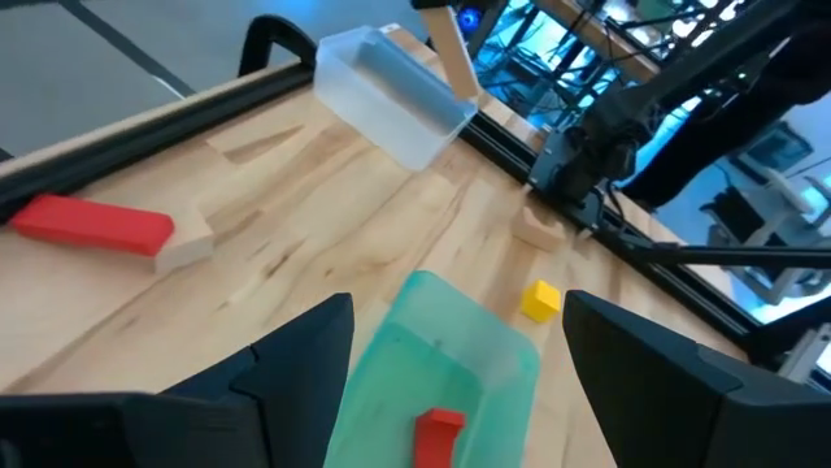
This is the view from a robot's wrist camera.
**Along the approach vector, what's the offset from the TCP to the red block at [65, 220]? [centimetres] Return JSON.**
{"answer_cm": 16.7}

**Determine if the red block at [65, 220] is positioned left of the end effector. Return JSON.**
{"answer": true}

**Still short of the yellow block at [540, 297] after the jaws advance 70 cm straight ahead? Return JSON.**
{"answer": false}

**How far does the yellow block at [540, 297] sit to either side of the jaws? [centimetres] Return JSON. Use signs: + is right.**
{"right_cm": 11.6}

